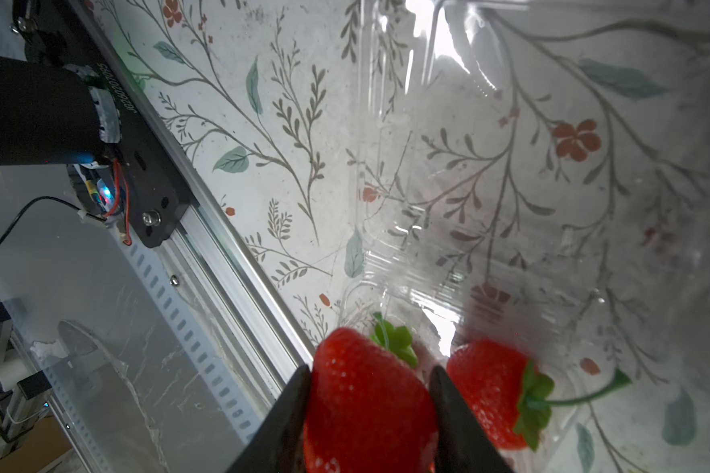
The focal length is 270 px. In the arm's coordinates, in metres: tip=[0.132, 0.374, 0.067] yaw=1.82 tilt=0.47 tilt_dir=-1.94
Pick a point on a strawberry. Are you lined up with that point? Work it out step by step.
Strawberry: pixel (371, 421)
Where the gripper would land: (416, 306)
Error right in the picture ~ 0.008 m (as if seen from straight overhead; perspective puts the point's pixel left of the landing spot)
Error up in the picture ~ 0.008 m (as if seen from straight overhead; perspective puts the point's pixel below the landing spot)
Picture right, in the arm's axes = (cos(yaw), sin(yaw)) = (cos(1.82), sin(1.82)) = (-0.247, 0.969)
Picture up, in the arm's axes = (-sin(yaw), cos(yaw)) = (-0.969, -0.247)
Move = error right * picture right + error up * picture up = 0.008 * (-0.247, 0.969) + 0.008 * (-0.969, -0.247) = (-0.010, 0.006) m
Goal = tip + move = (0.132, 0.374) + (-0.010, 0.006) = (0.122, 0.380) m
Distance to move = sqrt((-0.010)**2 + 0.006**2) = 0.012 m
Lined up (within 0.02 m)? 0.012 < 0.02, so yes
